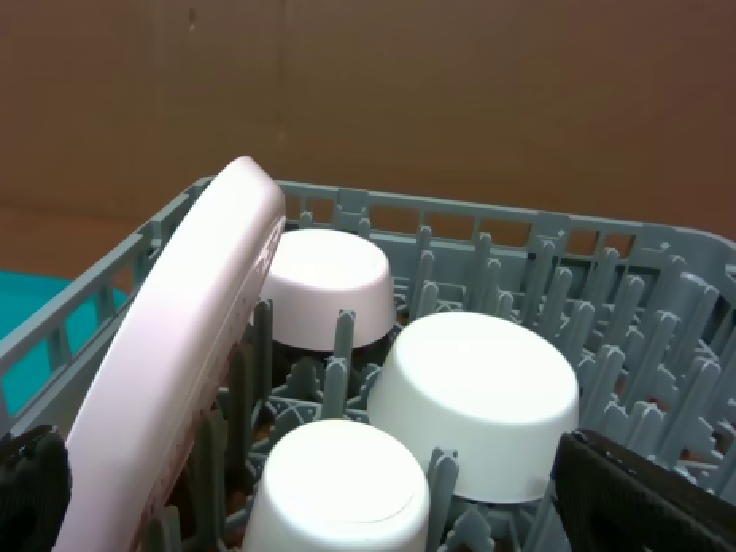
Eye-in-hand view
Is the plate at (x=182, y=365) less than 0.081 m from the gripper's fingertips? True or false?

true

